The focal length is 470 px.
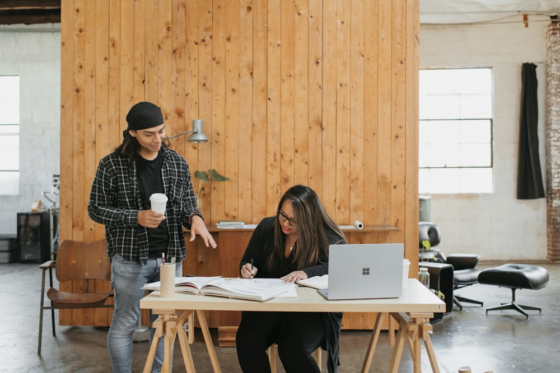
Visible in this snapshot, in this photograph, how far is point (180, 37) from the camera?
4.11 metres

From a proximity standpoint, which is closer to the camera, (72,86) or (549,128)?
(72,86)

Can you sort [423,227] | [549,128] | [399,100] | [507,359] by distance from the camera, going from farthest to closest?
[549,128], [423,227], [399,100], [507,359]

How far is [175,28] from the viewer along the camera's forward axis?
4.11m

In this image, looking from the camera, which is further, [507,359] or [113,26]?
[113,26]

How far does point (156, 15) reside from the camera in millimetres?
4102

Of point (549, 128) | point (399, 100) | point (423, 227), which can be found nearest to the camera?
point (399, 100)

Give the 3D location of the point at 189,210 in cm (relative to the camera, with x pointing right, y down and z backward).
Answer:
(-52, 14, -272)

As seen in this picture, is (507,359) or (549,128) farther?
(549,128)

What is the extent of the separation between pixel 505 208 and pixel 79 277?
6.90 metres

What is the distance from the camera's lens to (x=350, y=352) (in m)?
3.54

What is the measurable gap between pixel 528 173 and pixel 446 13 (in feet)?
9.75

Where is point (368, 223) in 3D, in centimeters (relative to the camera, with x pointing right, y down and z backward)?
(77, 33, -409)

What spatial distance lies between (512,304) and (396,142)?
216 centimetres

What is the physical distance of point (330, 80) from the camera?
4.09 m

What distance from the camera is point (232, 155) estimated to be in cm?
413

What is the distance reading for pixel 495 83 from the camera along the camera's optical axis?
7.99 meters

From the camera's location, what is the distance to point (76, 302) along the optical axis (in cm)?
352

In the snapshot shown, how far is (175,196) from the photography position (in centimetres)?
263

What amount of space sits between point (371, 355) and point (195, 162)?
2351 millimetres

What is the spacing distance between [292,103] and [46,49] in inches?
268

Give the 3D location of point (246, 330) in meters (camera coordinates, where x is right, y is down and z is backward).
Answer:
(-0.17, 0.72, -2.36)

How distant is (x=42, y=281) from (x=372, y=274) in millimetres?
2899
